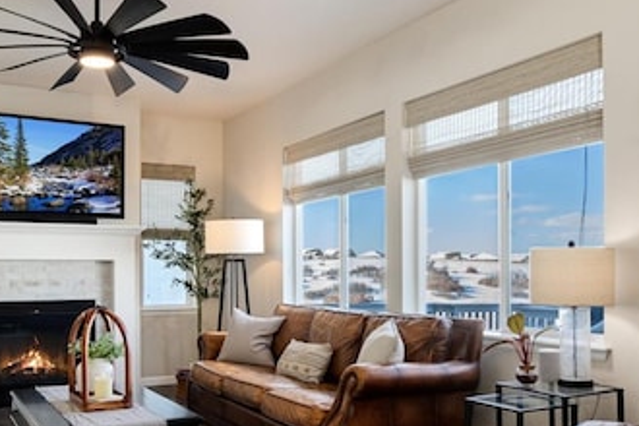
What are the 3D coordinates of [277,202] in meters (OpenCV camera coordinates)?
(-0.40, -0.09, 6.44)

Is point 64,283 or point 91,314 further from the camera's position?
point 64,283

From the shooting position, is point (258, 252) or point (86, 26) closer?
point (86, 26)

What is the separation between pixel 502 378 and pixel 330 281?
2.16 meters

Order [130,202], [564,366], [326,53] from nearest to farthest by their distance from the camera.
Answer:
[564,366] → [326,53] → [130,202]

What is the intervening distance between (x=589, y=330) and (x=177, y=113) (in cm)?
487

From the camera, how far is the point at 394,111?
4.99 metres

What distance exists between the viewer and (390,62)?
5067 millimetres

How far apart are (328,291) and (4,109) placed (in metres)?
3.32

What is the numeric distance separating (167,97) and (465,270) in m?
3.49

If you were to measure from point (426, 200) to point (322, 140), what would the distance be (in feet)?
4.26

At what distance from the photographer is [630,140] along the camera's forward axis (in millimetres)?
3473

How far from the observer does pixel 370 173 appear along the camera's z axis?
5.23 metres

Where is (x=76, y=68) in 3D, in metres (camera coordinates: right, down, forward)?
(-1.47, -0.86, 4.11)

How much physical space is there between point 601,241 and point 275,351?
2.48m

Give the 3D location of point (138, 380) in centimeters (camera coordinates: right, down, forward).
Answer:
(-179, 165, 645)

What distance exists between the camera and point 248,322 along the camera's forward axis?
523cm

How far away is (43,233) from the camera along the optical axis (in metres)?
5.97

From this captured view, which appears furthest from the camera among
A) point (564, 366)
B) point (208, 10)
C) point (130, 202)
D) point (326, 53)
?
point (130, 202)

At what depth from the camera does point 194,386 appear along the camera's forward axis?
16.5 ft

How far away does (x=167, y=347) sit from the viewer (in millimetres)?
6938

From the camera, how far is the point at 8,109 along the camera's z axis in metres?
6.02
